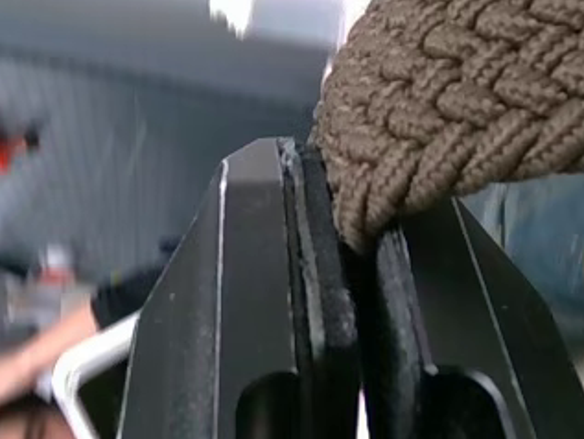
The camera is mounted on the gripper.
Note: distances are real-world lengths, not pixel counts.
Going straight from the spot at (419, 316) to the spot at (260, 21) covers 67.8 cm.
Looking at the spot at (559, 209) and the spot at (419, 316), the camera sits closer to the spot at (419, 316).
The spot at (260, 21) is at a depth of 70.5 cm.
